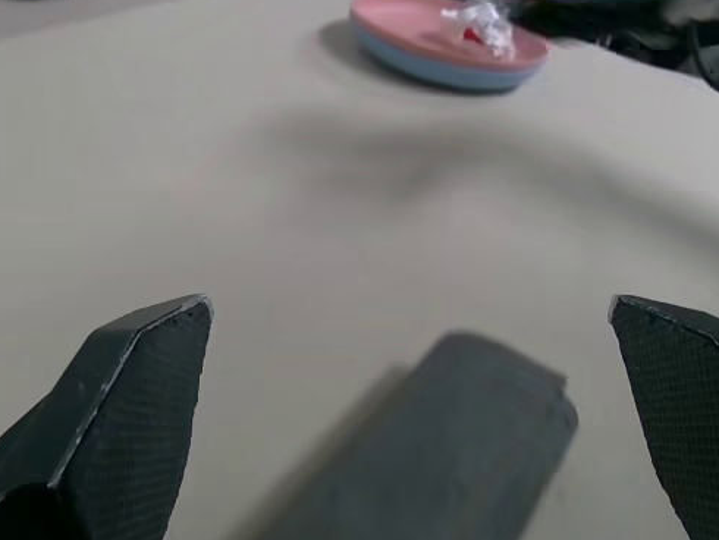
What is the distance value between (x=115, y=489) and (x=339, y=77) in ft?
1.503

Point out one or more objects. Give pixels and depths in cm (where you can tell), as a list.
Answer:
- salmon pink plate [440,31]: 56.2 cm
- light blue plate [452,66]: 45.3 cm
- small crumpled clear wrapper [483,18]
- case [401,498]: 19.7 cm

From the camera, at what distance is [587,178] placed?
16.20 inches

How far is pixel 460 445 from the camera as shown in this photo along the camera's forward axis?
0.216 meters

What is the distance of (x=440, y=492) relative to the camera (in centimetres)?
20.2

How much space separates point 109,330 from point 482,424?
0.175 metres

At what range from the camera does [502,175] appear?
0.394m

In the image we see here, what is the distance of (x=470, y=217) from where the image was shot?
13.71 inches

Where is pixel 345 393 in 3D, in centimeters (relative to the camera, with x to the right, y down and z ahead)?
(-0.6, 5.0, 23.4)

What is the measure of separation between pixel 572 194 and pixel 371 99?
0.173 meters

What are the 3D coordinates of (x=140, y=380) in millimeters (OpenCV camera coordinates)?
(-28, 14, 73)

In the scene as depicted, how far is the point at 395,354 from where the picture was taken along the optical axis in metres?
0.252

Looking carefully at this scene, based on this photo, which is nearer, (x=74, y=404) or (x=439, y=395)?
(x=74, y=404)

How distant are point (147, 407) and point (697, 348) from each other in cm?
7.3

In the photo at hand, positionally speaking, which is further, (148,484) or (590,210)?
(590,210)

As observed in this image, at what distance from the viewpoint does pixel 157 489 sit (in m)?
0.076

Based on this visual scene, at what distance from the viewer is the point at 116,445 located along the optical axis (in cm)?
6.6

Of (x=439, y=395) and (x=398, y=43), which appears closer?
(x=439, y=395)
